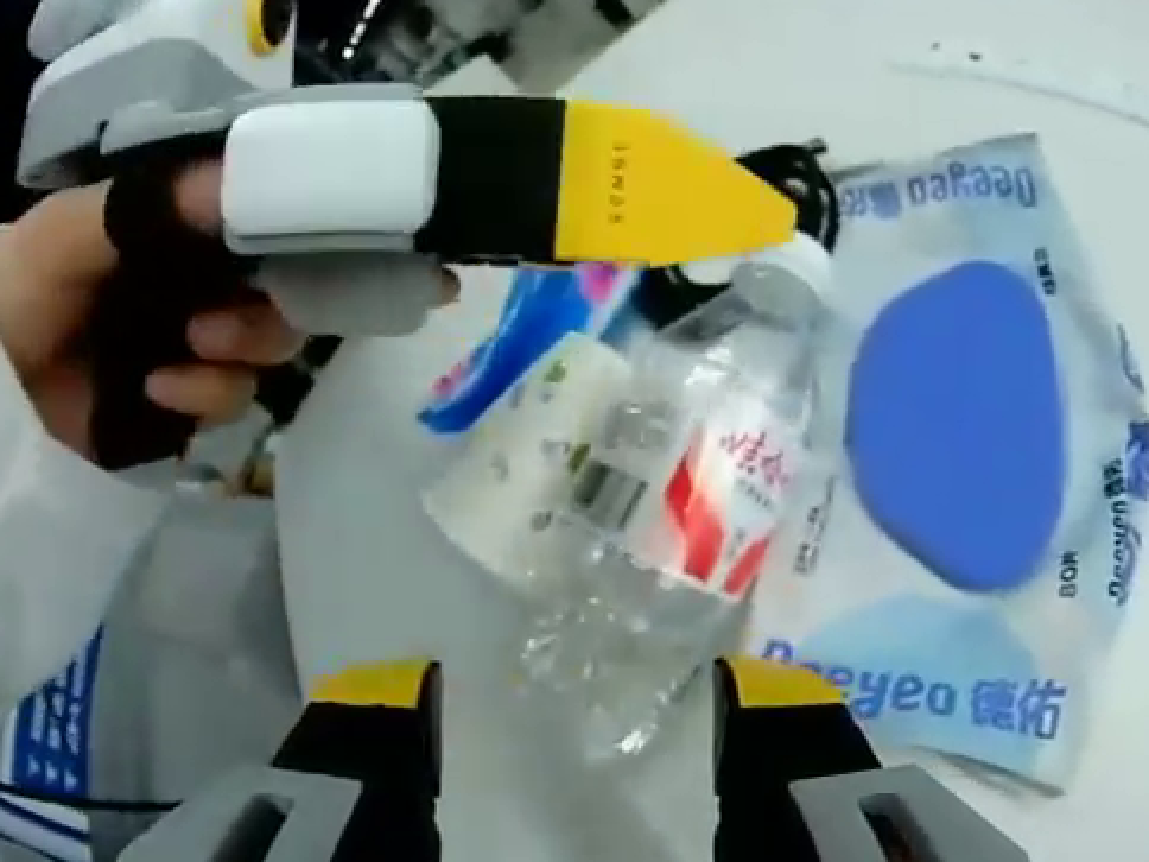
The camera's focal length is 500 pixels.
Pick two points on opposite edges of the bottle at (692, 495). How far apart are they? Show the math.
True size ≈ 6.0 cm
Endpoints: (580, 451), (774, 528)
Size in pixels = sqrt((774 - 580)^2 + (528 - 451)^2) = 209 px
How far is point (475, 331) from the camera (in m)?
0.344
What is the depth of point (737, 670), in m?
0.093
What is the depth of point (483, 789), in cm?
17.1
